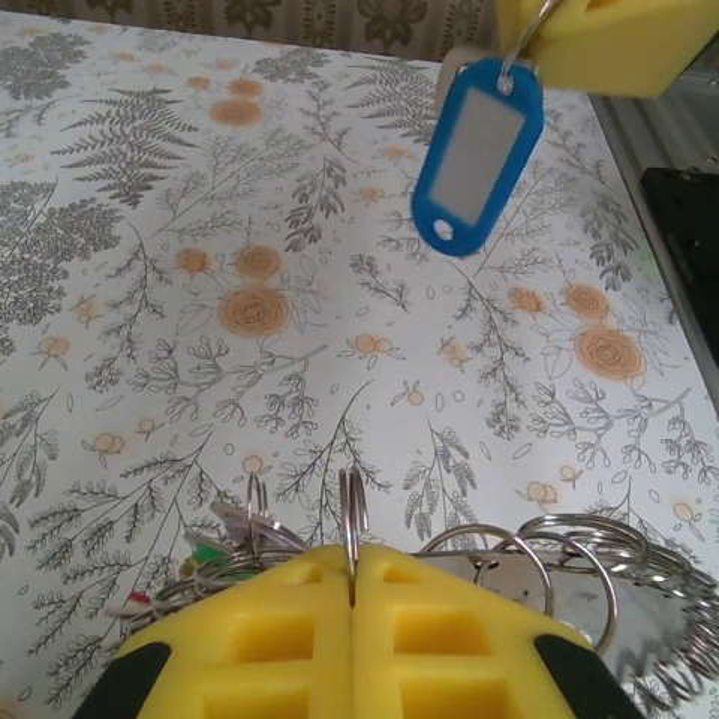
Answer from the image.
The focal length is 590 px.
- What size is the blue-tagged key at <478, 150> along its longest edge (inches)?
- 1.7 in or so.
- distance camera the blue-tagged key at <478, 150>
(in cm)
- Roughly 12.5 cm from the viewpoint.
